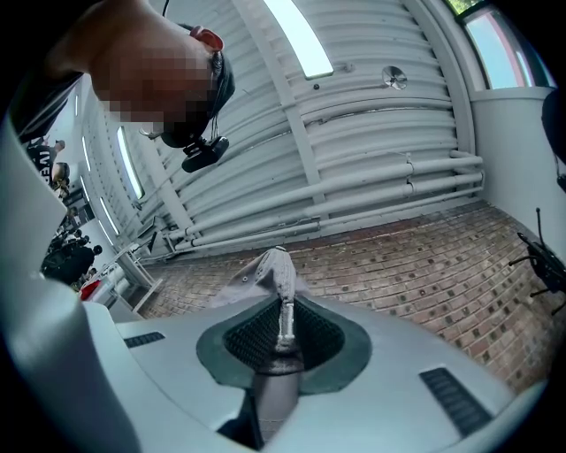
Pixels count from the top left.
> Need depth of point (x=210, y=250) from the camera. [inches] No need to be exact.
It's 68 inches away.
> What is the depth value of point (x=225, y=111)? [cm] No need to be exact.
Roughly 106 centimeters from the viewpoint.
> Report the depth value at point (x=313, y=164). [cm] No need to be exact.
108 centimeters or so.
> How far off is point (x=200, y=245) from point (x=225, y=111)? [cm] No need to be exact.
About 153 centimeters, straight-line.
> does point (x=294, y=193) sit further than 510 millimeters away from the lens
yes
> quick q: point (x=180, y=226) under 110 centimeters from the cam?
no
